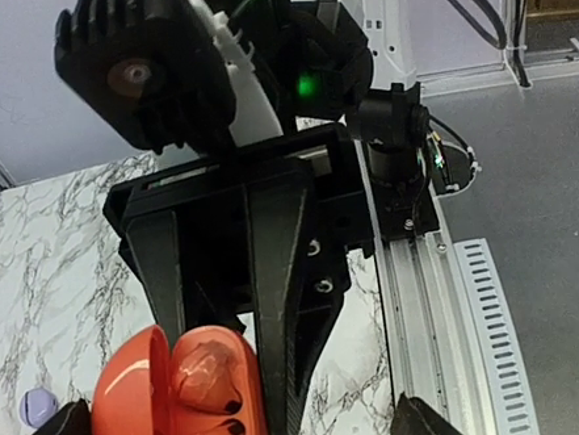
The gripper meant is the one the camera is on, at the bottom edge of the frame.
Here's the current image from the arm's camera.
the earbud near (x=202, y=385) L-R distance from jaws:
left by 0.01 metres
